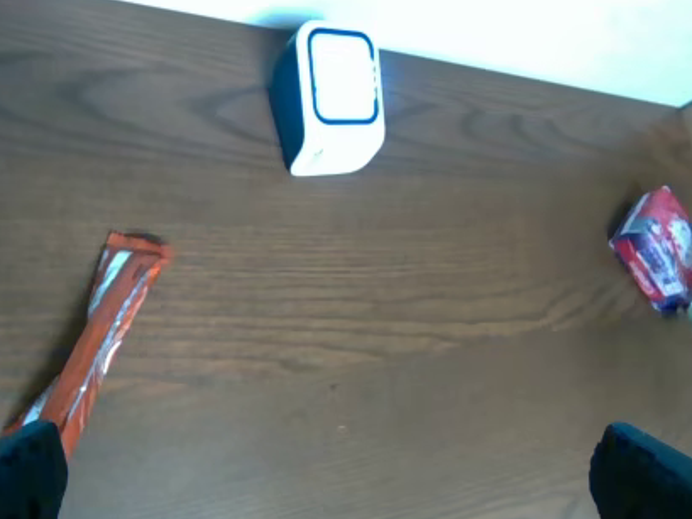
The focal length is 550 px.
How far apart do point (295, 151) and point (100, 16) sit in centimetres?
20.8

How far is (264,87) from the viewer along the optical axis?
54.5cm

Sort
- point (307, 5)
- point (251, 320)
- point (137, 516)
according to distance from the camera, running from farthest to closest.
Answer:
point (307, 5) → point (251, 320) → point (137, 516)

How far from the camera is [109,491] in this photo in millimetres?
376

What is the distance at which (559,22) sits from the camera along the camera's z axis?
66.3 cm

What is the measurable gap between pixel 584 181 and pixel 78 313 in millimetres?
673

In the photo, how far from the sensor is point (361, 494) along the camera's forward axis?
47.2 cm

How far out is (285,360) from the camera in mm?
472

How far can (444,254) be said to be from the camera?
23.75 inches

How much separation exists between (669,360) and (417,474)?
0.46 m

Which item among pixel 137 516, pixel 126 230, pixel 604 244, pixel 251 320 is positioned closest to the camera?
pixel 137 516

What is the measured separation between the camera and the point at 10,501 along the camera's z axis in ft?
0.26

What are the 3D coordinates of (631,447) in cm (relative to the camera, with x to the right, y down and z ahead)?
(4.4, 2.9, 8.5)

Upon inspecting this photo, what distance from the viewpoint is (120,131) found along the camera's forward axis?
454 millimetres

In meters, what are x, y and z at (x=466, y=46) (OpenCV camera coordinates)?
(0.146, -0.261, 0.674)

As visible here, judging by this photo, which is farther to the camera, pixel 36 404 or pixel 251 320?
pixel 251 320

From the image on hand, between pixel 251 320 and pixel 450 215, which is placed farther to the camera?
pixel 450 215

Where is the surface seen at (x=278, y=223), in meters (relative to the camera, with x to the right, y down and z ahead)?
(-0.063, -0.033, 0.508)

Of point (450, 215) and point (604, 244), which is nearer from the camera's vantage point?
point (450, 215)

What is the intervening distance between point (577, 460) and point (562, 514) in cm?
6.4

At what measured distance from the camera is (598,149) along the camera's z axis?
0.82m

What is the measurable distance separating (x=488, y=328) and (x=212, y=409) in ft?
1.04

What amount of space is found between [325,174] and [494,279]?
233 millimetres
